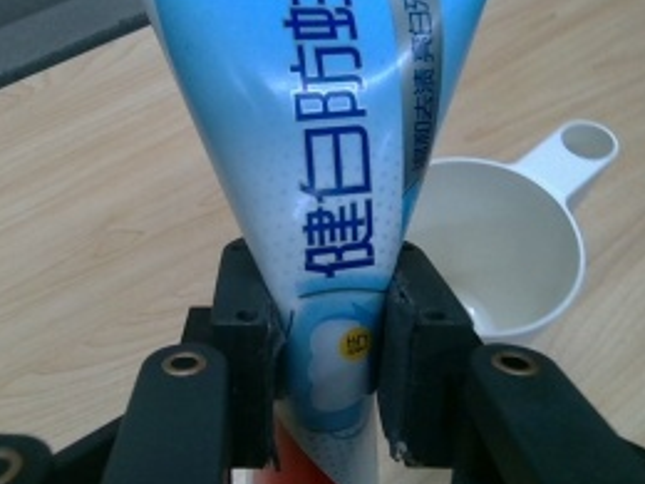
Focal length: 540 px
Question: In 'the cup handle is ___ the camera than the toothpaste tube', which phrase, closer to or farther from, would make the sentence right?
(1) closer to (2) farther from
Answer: 2

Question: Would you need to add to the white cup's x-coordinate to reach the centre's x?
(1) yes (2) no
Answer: 2

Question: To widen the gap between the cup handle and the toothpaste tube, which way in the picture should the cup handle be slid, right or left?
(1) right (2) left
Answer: 1

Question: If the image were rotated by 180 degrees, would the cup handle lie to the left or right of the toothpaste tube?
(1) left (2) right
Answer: 1

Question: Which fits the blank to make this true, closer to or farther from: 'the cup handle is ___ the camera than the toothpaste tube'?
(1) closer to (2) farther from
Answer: 2

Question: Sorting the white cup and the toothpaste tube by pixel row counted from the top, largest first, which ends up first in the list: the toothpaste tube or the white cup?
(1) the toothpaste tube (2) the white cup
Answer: 2

